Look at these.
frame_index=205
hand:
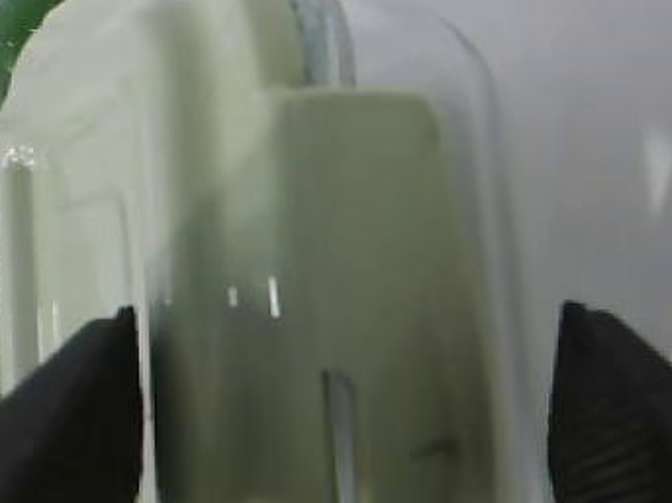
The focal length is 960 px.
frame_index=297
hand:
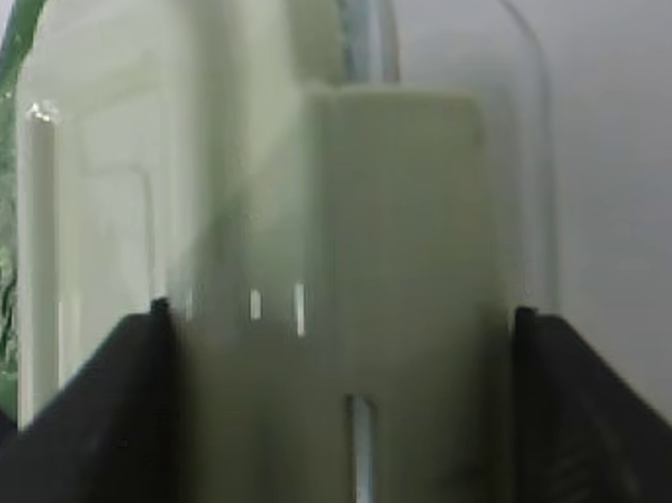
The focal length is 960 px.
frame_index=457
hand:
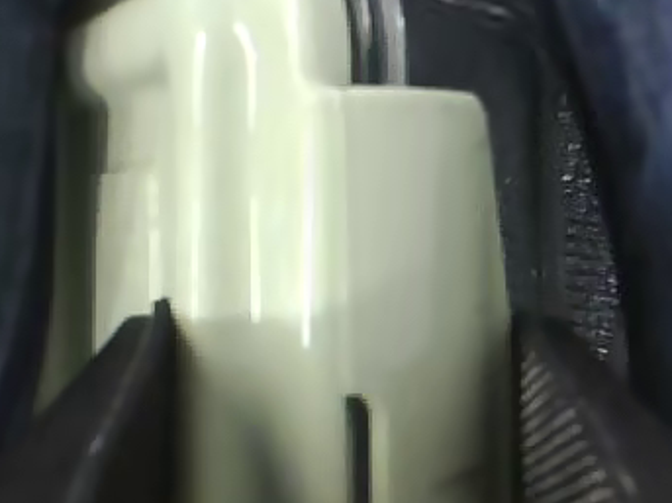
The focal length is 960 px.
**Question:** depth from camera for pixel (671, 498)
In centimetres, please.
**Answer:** 7.9 cm.

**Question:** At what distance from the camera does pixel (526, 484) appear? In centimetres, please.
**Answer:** 10.8 cm.

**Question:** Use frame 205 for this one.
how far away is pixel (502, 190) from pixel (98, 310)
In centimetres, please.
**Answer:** 6.7 cm.

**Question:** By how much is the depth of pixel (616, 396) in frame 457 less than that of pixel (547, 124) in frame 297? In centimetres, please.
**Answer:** 5.2 cm.

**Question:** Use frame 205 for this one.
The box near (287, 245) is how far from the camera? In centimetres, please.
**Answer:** 10.2 cm.

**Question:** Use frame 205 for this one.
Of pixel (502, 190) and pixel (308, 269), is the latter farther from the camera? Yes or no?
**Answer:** No.

